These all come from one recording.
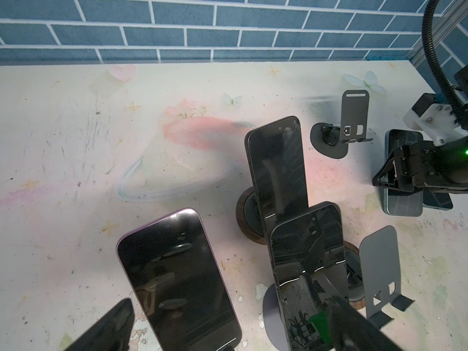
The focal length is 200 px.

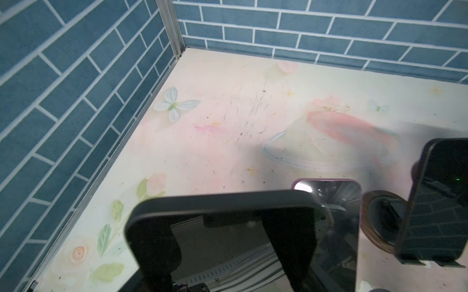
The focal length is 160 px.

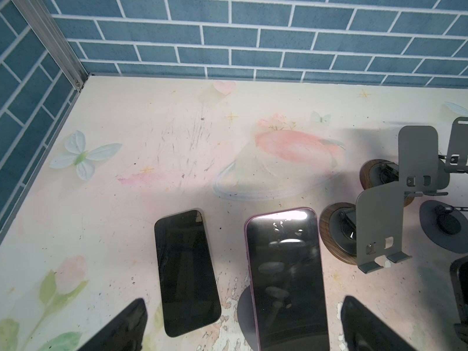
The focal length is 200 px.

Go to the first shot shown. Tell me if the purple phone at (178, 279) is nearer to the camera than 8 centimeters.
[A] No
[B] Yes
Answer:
A
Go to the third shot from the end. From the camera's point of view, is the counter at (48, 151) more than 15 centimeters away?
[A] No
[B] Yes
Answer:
B
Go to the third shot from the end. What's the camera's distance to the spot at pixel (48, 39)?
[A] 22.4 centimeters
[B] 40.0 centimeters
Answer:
B
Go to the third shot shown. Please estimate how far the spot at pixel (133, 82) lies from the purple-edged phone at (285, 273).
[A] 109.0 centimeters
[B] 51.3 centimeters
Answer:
B
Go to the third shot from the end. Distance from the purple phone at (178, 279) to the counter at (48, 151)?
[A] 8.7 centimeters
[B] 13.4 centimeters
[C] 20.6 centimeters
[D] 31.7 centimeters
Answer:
D
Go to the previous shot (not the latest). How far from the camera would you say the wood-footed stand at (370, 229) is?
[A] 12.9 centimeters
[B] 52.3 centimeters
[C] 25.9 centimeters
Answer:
C
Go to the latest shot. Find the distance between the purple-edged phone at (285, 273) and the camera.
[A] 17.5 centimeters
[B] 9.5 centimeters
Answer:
A
